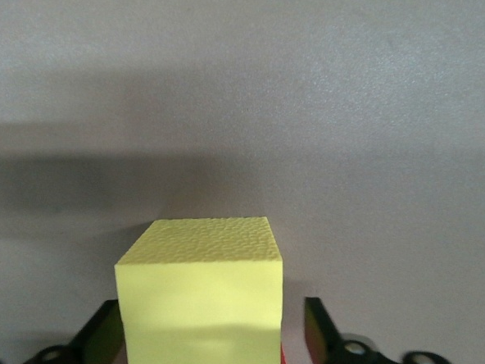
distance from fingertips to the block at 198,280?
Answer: 2.3 inches
